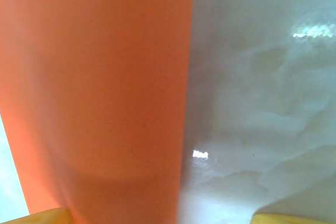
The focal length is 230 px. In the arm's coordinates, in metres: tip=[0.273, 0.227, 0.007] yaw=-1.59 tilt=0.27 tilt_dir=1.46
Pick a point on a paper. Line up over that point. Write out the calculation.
Paper: pixel (100, 106)
Spot straight below the gripper: (165, 218)
Error right in the image: about -0.017 m
Error up in the image: about 0.050 m
Image right, in the arm's axes = (cos(yaw), sin(yaw)) = (cos(-1.59), sin(-1.59)) = (-0.019, -1.000)
Image up, in the arm's axes = (-sin(yaw), cos(yaw)) = (1.000, -0.019)
Move = error right * image right + error up * image up = -0.017 * (-0.019, -1.000) + 0.050 * (1.000, -0.019) = (0.050, 0.016) m
Goal = tip + move = (0.273, 0.227) + (0.050, 0.016) = (0.323, 0.243) m
Length of the move = sqrt(0.050^2 + 0.016^2) = 0.052 m
Lined up already (within 0.02 m)? 0.052 >= 0.02, so no
